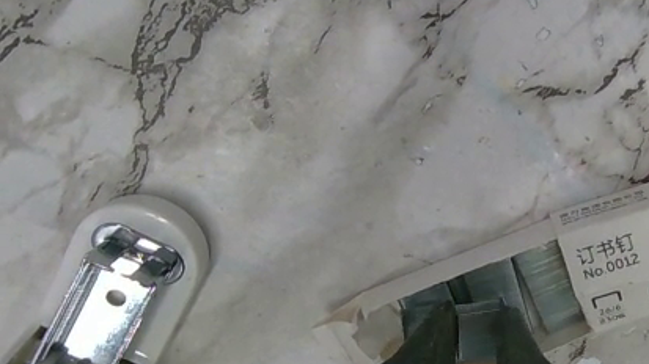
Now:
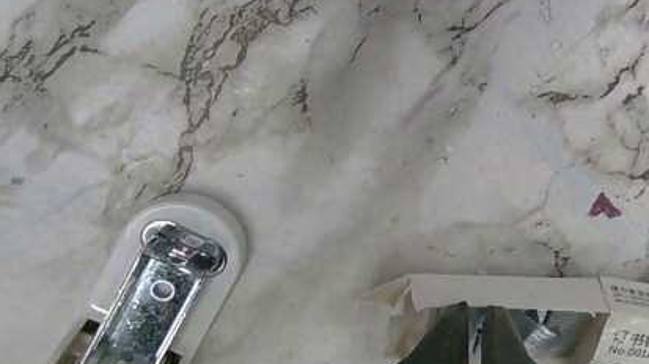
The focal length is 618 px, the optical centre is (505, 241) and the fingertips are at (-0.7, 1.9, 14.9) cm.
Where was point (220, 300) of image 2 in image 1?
[180, 308]
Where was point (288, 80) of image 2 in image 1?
[247, 74]
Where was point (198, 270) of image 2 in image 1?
[153, 277]
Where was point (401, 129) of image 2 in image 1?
[372, 127]
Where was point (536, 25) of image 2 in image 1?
[521, 12]
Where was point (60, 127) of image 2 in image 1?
[8, 124]
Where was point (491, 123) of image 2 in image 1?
[471, 120]
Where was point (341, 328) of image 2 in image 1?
[314, 340]
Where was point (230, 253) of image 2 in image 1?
[187, 259]
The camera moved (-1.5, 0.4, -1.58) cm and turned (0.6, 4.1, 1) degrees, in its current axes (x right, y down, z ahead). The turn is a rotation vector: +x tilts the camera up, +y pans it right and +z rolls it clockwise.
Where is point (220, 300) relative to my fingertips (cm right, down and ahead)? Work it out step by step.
In image 1: (180, 308)
Lens distortion: small
Without the rotation = (180, 308) rotated by (-0.6, -4.1, -1) degrees = (122, 324)
Parallax in x = 122 - 220 = -98 px
Pixels from centre = 122 - 505 = -383 px
Depth = (focal length × move right - pixels from centre × move ahead) / parallax = (618 × (-1.5) - (-383) × (-1.58)) / (-98) = (-927 - 605.14) / (-98) = -1532.14 / (-98) = 15.6 cm
Right of the camera = (x - centre x) × depth / focal length = (220 - 505) × 15.6 / 618 = -7.2 cm
Down from the camera = (y - centre y) × depth / focal length = (300 - 241) × 15.6 / 618 = 1.5 cm
Offset = (right, down, depth) - fingertips = (-7.2, 1.5, 15.6) - (-0.7, 1.9, 14.9) = (-6.5, -0.4, 0.7) cm
If I closed now, would that point be between the fingertips? no
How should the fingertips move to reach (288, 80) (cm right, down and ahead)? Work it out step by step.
In image 1: (247, 74)
Lens distortion: small
Without the rotation = (247, 74) rotated by (-0.6, -4.1, -1) degrees = (191, 80)
Parallax in x = 191 - 288 = -97 px
Pixels from centre = 191 - 505 = -314 px
Depth = (focal length × move right - pixels from centre × move ahead) / parallax = (618 × (-1.5) - (-314) × (-1.58)) / (-97) = (-927 - 496.12) / (-97) = -1423.12 / (-97) = 14.7 cm
Right of the camera = (x - centre x) × depth / focal length = (288 - 505) × 14.7 / 618 = -5.2 cm
Down from the camera = (y - centre y) × depth / focal length = (80 - 241) × 14.7 / 618 = -3.8 cm
Offset = (right, down, depth) - fingertips = (-5.2, -3.8, 14.7) - (-0.7, 1.9, 14.9) = (-4.5, -5.7, -0.2) cm
If I closed now, would that point be between the fingertips? no
